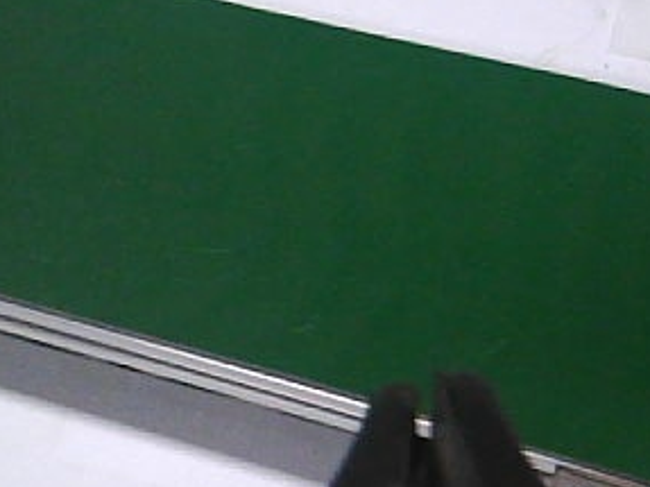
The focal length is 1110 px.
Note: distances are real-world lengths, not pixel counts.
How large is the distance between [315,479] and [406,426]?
30.6cm

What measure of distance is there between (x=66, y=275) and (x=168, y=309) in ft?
0.122

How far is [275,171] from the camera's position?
390 mm

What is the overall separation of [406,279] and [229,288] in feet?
0.186

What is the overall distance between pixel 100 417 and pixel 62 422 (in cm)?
1.4

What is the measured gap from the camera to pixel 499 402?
334mm

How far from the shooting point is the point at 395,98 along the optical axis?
0.404 m

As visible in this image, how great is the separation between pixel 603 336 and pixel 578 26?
0.225 m

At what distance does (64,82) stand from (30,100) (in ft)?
0.045

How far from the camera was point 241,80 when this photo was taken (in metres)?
0.415

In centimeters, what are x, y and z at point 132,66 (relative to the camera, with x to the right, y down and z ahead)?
(-7.2, -6.7, 42.3)

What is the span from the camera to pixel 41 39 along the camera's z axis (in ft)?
1.432

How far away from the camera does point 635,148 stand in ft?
1.255

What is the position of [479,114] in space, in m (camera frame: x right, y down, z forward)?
(0.055, -0.046, 0.397)

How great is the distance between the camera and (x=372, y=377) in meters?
0.342

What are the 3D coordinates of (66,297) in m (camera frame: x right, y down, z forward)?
(-0.082, 0.017, 0.367)

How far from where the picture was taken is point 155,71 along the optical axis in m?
0.421

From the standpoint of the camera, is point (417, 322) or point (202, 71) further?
point (202, 71)

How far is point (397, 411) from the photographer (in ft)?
0.353

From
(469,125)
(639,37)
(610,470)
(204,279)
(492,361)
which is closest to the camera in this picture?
(610,470)

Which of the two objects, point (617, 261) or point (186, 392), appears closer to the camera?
point (617, 261)

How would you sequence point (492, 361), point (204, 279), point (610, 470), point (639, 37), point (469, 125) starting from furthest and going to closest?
point (639, 37)
point (469, 125)
point (204, 279)
point (492, 361)
point (610, 470)

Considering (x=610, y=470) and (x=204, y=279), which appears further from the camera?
(x=204, y=279)
